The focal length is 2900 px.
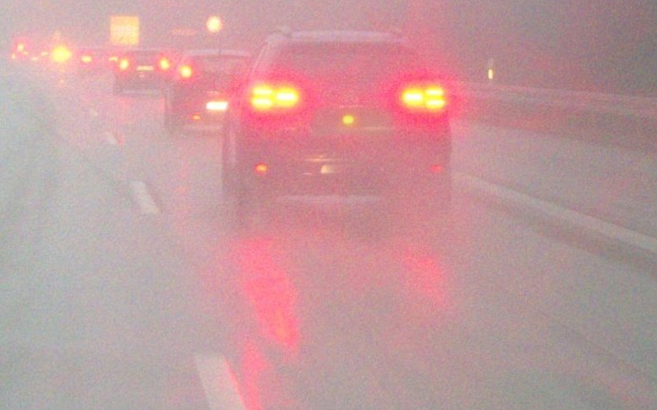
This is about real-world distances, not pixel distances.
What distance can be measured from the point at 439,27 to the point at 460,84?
1.60 ft

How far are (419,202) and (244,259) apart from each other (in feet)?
4.88

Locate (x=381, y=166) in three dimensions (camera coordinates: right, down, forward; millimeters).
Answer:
(431, -311, 23427)

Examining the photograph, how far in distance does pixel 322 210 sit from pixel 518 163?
1.62 metres

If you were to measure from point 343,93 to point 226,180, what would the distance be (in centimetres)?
118

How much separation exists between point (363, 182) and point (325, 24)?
51.4 inches

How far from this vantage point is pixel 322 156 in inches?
923

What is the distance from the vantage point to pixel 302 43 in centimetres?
2344

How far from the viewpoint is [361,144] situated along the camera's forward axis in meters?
23.4

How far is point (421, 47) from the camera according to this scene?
23.5 meters

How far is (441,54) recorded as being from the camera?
77.0 ft

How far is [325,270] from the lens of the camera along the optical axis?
23488 millimetres

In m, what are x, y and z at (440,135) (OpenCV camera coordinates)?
(0.91, -0.56, 23.48)

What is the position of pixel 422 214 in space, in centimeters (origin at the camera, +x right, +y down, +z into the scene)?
(76, 7, 2352)

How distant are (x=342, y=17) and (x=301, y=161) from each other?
121 cm

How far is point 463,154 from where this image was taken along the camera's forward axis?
23533mm

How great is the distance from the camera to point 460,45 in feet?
77.1

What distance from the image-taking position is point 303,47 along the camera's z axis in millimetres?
23471
